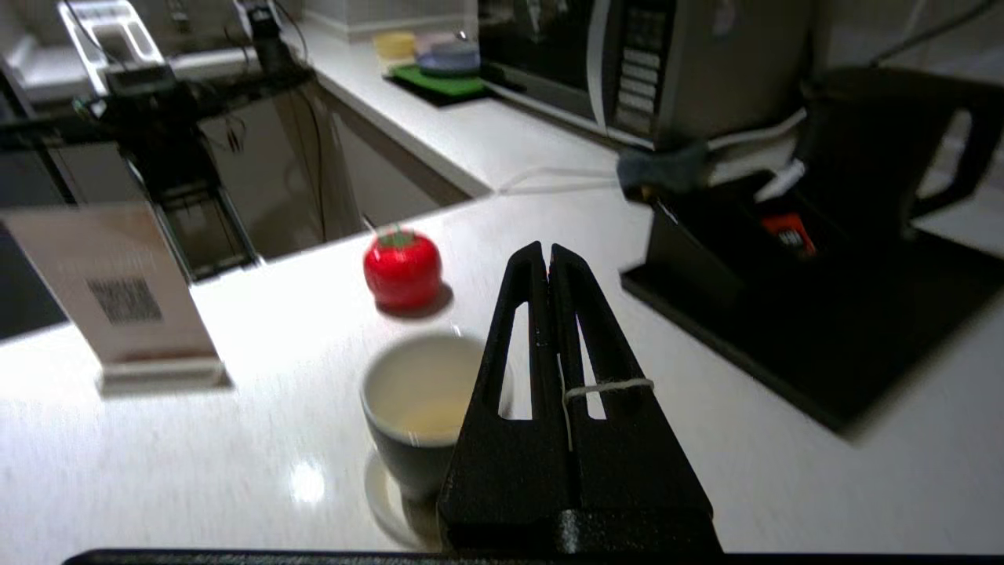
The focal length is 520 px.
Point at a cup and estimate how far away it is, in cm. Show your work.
Location: (420, 377)
Opposite edges: (390, 472), (435, 332)
Apparent size = √((435 - 390)² + (472 - 332)²) = 147 px
Actual size ≈ 9.0 cm
Depth = focal length · actual size / apparent size = 520 · 9.0 / 147 = 31.8 cm
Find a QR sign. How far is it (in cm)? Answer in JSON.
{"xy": [123, 295], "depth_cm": 39.7}
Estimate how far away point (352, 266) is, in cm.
57.0
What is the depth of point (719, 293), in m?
0.45
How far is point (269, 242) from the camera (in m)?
1.77
